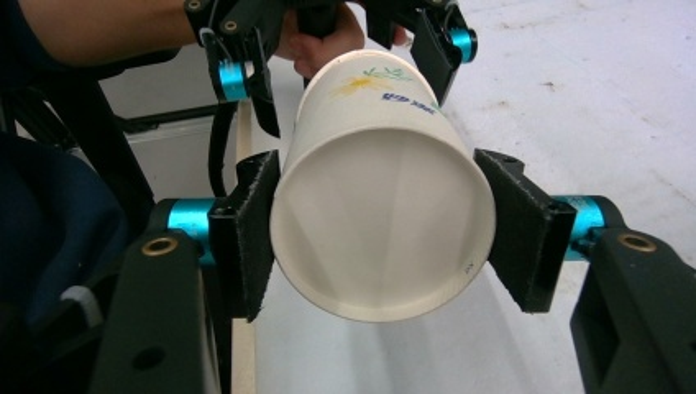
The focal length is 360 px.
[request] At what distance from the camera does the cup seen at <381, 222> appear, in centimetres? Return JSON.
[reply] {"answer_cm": 8}
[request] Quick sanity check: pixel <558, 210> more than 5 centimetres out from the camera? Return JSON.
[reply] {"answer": true}
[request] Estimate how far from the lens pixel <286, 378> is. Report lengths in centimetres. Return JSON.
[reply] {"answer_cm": 17}
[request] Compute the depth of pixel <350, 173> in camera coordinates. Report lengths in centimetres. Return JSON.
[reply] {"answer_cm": 8}
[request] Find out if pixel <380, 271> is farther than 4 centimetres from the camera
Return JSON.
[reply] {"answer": true}
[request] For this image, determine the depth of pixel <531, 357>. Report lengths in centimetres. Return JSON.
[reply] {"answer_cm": 16}
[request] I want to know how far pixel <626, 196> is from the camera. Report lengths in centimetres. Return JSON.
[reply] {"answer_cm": 22}
